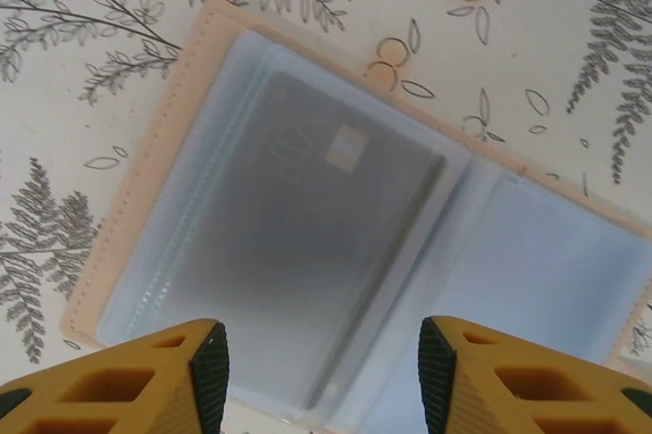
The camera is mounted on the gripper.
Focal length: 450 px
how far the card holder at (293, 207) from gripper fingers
1.9 in.

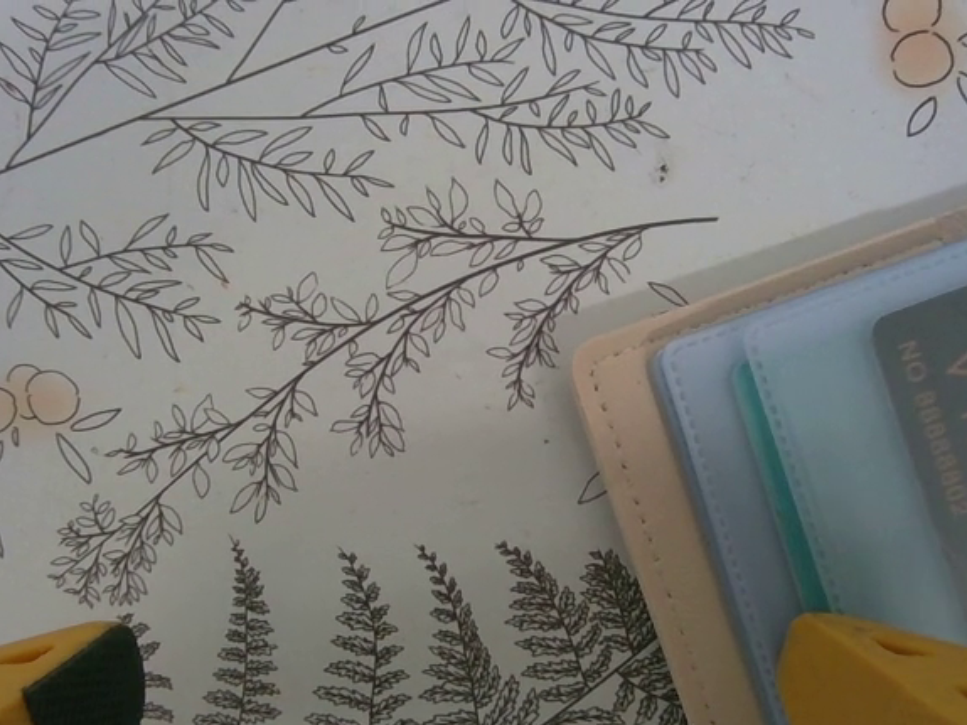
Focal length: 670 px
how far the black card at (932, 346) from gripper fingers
3.2 in.

